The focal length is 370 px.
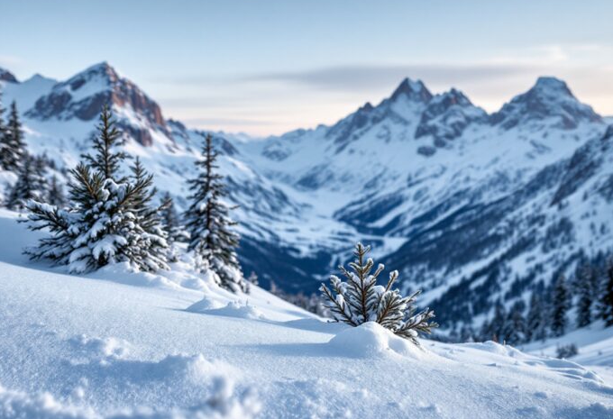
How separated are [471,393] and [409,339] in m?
3.94

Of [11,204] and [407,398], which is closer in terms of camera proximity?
[407,398]

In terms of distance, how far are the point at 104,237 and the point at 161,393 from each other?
9430mm

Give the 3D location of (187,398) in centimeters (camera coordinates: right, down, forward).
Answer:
(-115, 183, 357)

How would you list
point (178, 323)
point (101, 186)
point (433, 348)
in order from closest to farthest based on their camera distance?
point (178, 323) < point (433, 348) < point (101, 186)

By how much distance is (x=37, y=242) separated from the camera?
12549mm

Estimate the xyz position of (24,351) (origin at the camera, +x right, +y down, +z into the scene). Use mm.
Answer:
(-3298, 1669, 4302)

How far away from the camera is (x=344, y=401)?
3907mm

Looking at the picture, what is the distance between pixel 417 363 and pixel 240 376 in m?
2.67

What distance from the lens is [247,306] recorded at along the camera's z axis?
8.31m

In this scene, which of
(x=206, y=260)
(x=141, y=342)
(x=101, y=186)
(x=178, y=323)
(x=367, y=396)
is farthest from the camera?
(x=206, y=260)

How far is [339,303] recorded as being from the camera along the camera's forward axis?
9.22m

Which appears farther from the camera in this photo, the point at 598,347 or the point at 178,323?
the point at 598,347

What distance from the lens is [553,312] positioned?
62633mm

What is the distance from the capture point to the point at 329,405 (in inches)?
149

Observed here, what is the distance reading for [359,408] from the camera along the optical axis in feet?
12.5

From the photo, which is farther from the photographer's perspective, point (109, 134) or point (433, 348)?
point (109, 134)

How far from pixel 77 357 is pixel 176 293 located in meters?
5.91

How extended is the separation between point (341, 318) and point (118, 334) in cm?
608

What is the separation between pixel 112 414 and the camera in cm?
300

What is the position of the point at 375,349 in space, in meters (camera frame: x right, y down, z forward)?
(1.01, 2.05, 5.46)

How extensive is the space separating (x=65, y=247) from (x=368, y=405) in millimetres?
11644

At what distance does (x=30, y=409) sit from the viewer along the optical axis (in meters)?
3.04
